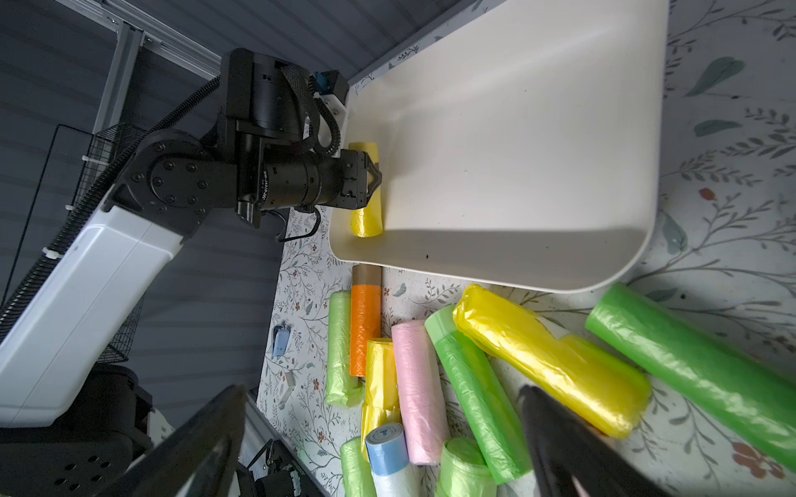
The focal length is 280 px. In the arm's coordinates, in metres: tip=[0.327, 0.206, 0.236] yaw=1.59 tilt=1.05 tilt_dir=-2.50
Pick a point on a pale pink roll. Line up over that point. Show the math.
Pale pink roll: pixel (421, 399)
Going straight down, the gripper lands at: (554, 371)
Error right in the image: about -0.135 m
Error up in the image: about -0.034 m
Image right, in the arm's axes = (cos(yaw), sin(yaw)) = (cos(1.59), sin(1.59)) = (-0.019, 1.000)
Image up, in the arm's axes = (-sin(yaw), cos(yaw)) = (-1.000, -0.019)
Move = error right * image right + error up * image up = -0.135 * (-0.019, 1.000) + (-0.034) * (-1.000, -0.019) = (0.037, -0.134) m
New position = tip + move = (0.327, 0.206) + (0.037, -0.134) = (0.364, 0.072) m
Distance to move = sqrt(0.037^2 + (-0.134)^2) = 0.139 m
Lined up already (within 0.02 m)? 0.139 >= 0.02, so no
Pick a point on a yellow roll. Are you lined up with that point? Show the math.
Yellow roll: pixel (598, 385)
Going straight down, the gripper lands at: (554, 371)
Error right in the image: about 0.027 m
Error up in the image: about -0.007 m
Image right, in the arm's axes = (cos(yaw), sin(yaw)) = (cos(1.59), sin(1.59)) = (-0.019, 1.000)
Image up, in the arm's axes = (-sin(yaw), cos(yaw)) = (-1.000, -0.019)
Move = error right * image right + error up * image up = 0.027 * (-0.019, 1.000) + (-0.007) * (-1.000, -0.019) = (0.006, 0.027) m
New position = tip + move = (0.327, 0.206) + (0.006, 0.027) = (0.333, 0.233) m
Distance to move = sqrt(0.006^2 + 0.027^2) = 0.028 m
Lined up (within 0.02 m)? 0.028 >= 0.02, so no
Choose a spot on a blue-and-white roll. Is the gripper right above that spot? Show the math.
Blue-and-white roll: pixel (391, 468)
Going straight down, the gripper lands at: (554, 371)
Error right in the image: about -0.164 m
Error up in the image: about -0.096 m
Image right, in the arm's axes = (cos(yaw), sin(yaw)) = (cos(1.59), sin(1.59)) = (-0.019, 1.000)
Image up, in the arm's axes = (-sin(yaw), cos(yaw)) = (-1.000, -0.019)
Move = error right * image right + error up * image up = -0.164 * (-0.019, 1.000) + (-0.096) * (-1.000, -0.019) = (0.099, -0.162) m
New position = tip + move = (0.327, 0.206) + (0.099, -0.162) = (0.426, 0.044) m
Distance to move = sqrt(0.099^2 + (-0.162)^2) = 0.190 m
Lined up (within 0.02 m)? 0.190 >= 0.02, so no
